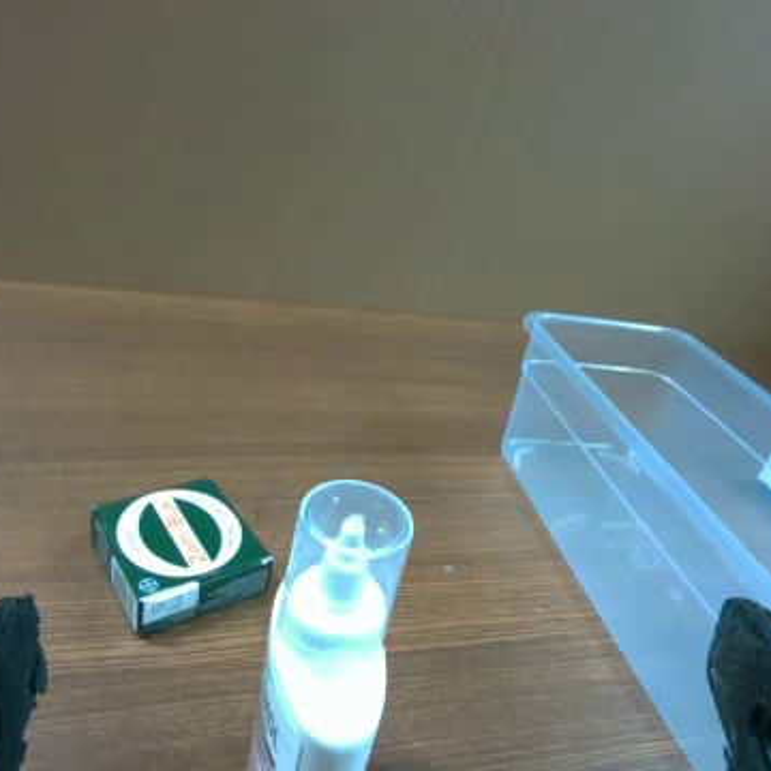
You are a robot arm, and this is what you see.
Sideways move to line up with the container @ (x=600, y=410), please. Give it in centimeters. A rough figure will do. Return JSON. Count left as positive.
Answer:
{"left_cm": -12}
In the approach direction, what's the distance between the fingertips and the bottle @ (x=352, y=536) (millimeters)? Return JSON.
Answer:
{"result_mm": 71}
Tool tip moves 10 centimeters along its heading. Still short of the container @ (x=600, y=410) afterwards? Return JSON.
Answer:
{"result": true}
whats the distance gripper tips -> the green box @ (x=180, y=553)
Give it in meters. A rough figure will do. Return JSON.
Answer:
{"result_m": 0.24}
